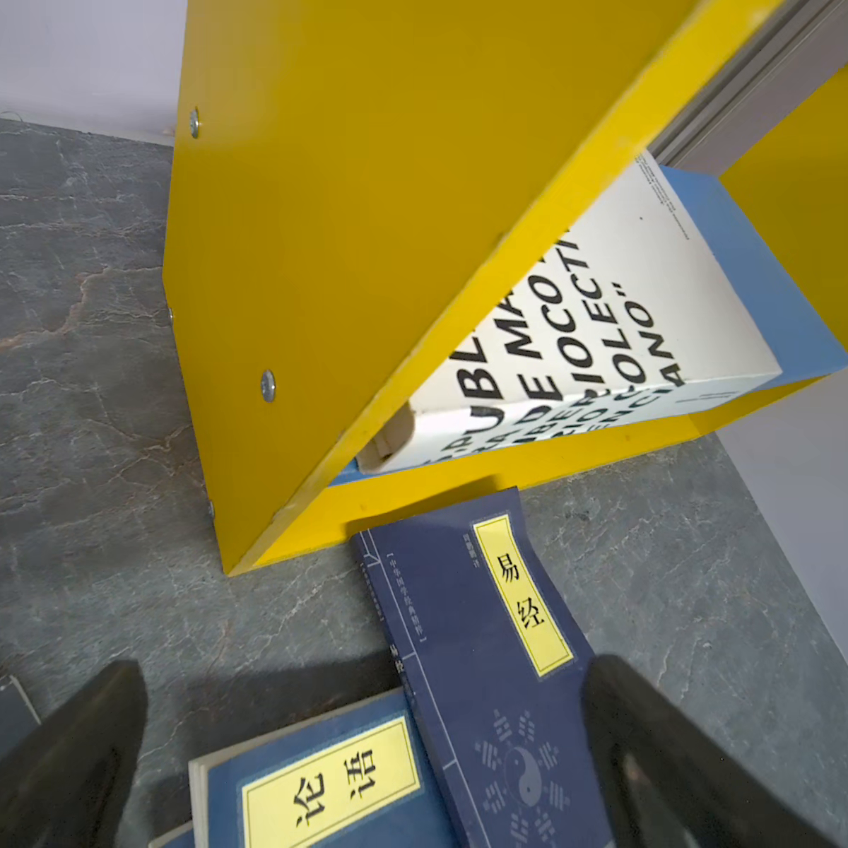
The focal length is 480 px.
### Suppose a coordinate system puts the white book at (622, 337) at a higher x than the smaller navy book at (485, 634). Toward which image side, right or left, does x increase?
Right.

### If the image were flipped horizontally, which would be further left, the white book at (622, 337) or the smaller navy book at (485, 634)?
The white book.

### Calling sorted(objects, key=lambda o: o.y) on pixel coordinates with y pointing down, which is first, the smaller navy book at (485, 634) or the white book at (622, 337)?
The white book.

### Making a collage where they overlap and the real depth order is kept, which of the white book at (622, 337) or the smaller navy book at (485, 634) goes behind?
The smaller navy book.

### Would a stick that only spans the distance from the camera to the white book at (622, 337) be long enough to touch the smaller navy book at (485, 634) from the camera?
No.

